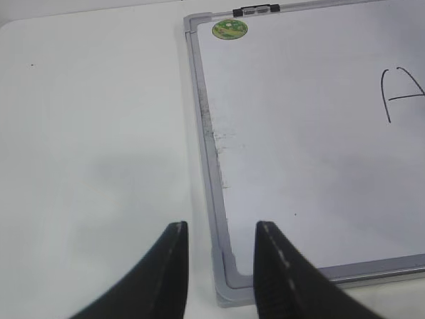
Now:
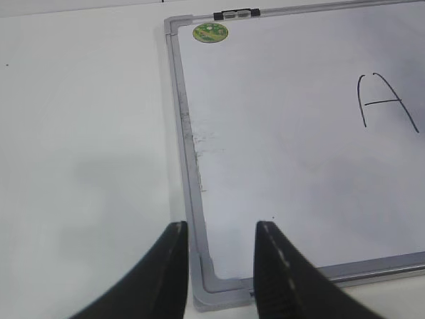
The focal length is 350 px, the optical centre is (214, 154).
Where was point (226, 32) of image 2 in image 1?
[245, 28]
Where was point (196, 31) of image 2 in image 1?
[215, 28]
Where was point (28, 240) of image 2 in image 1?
[56, 235]
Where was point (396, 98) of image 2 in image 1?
[422, 93]
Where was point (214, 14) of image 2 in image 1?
[234, 11]
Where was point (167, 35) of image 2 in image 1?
[187, 33]
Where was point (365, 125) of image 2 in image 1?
[389, 121]
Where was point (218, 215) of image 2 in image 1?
[239, 212]
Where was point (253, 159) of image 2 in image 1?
[274, 156]
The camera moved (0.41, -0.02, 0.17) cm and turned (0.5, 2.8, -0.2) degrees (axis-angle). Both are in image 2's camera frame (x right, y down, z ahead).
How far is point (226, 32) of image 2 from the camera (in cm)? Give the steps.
In image 1: (245, 28)
Lens distortion: small
Without the rotation = (245, 28) rotated by (-0.5, -2.8, 0.2) degrees = (228, 32)
Disparity in x = 228 - 226 = 2 px, too small to triangulate
Estimated depth ~ 57.3 cm
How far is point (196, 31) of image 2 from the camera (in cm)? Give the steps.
In image 1: (215, 28)
Lens distortion: small
Without the rotation = (215, 28) rotated by (-0.5, -2.8, 0.2) degrees = (198, 31)
Disparity in x = 198 - 196 = 2 px, too small to triangulate
Estimated depth ~ 57.8 cm
